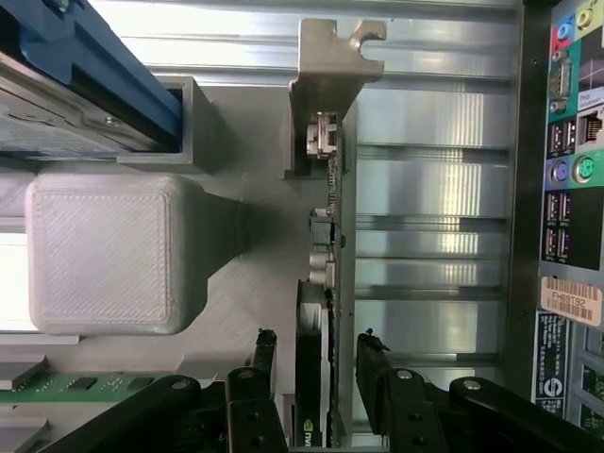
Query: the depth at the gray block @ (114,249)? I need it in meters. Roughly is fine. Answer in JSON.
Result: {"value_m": 0.06}
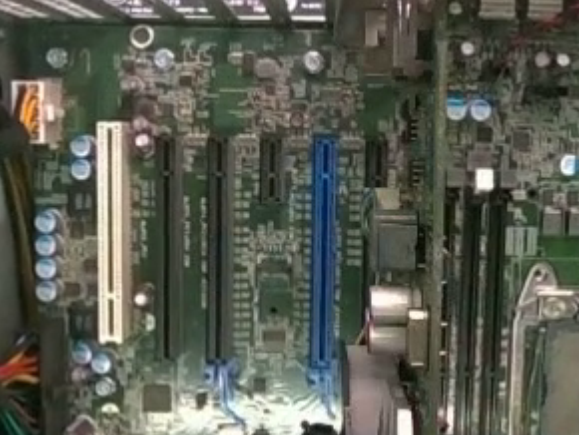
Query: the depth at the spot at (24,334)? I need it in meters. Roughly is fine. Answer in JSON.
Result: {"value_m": 0.30}
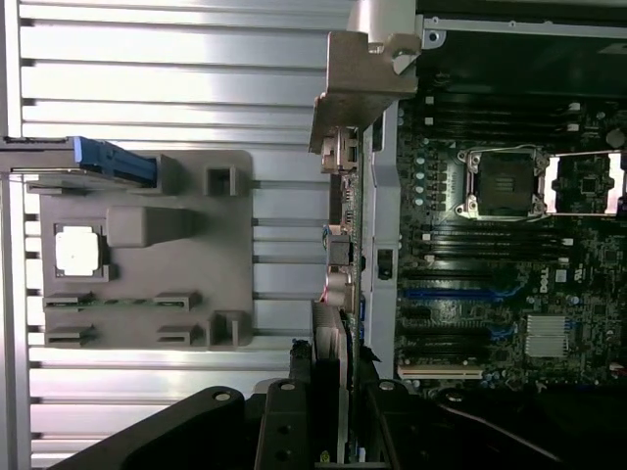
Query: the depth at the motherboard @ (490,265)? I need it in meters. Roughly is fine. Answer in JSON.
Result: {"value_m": 0.40}
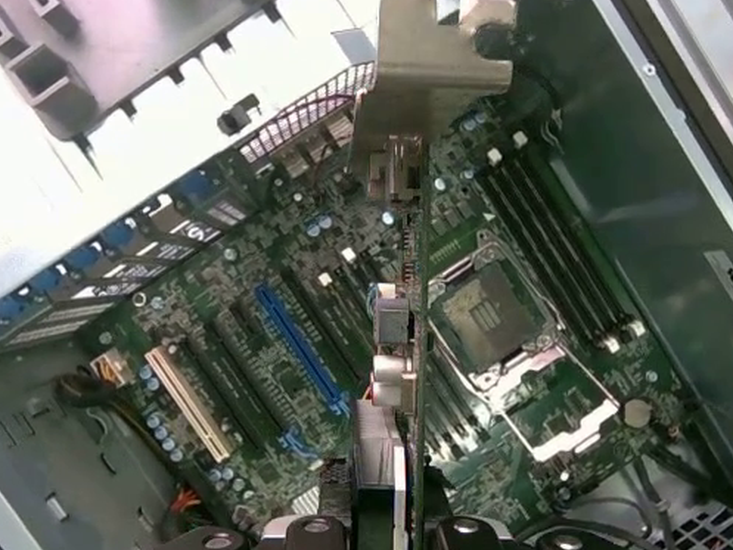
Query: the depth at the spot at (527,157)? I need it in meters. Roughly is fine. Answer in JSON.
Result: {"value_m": 0.39}
